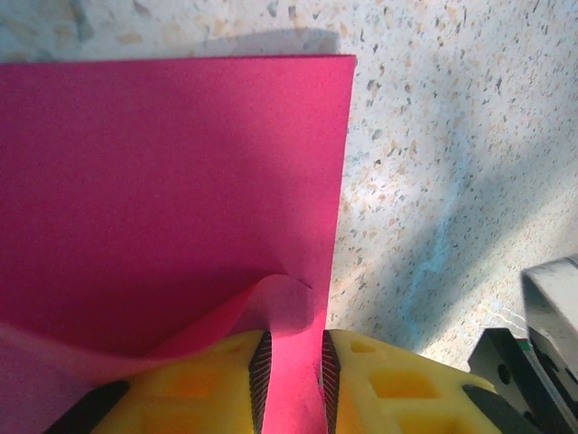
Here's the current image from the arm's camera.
From where the camera stands, is the spot at <408, 297> or the spot at <267, 331> closer?
Answer: spot at <267, 331>
How much depth separates the spot at <405, 134> from the spot at <508, 136> in centimetres? Round it. Number only.
Answer: 5
Find out if the spot at <419, 30> is farther than 16 centimeters from the camera
Answer: Nope
Give the depth of the spot at <189, 297> relative to the camera. (Unit: centimetres) Round it. Number only.
Answer: 7
Is the camera more than 3.1 centimeters away from the spot at <419, 364>?
Answer: Yep
Between the spot at <419, 30> and the spot at <508, 136>, how far is it in centimetres? Round it. Number only.
Answer: 9
Please give distance of the spot at <408, 297> from the spot at <267, 331>. (Unit: centimetres) Round it. Number only.
Answer: 8
